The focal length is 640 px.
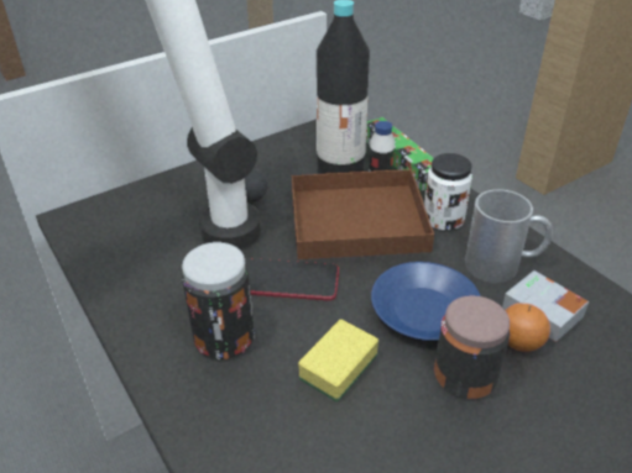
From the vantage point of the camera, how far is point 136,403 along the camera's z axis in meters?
0.793

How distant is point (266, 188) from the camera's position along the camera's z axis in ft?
3.597

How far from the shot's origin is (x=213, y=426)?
2.514 feet

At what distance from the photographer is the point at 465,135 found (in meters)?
2.830

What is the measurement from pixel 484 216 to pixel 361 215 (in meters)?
0.239

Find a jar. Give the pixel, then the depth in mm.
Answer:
(471,346), 736 mm

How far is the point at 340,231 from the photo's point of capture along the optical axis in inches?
41.12

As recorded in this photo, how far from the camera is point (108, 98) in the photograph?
116.0cm

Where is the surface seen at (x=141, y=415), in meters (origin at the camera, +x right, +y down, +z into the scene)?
(-0.213, 0.219, 0.781)

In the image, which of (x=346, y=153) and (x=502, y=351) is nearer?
(x=502, y=351)

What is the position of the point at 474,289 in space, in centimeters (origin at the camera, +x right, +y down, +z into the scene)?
(22.3, 7.5, 90.8)

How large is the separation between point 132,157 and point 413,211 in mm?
566

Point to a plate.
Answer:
[418,297]

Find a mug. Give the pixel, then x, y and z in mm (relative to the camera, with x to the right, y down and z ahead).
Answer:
(501, 238), at (259, 3, 901)

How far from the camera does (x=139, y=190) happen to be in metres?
1.144

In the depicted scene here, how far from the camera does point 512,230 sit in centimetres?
89.1

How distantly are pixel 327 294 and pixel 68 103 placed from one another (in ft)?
1.938

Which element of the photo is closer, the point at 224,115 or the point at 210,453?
the point at 210,453

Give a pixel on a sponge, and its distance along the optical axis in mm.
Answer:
(338,359), 800 mm

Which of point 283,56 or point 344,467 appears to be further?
point 283,56

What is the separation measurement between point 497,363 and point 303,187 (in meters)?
0.497
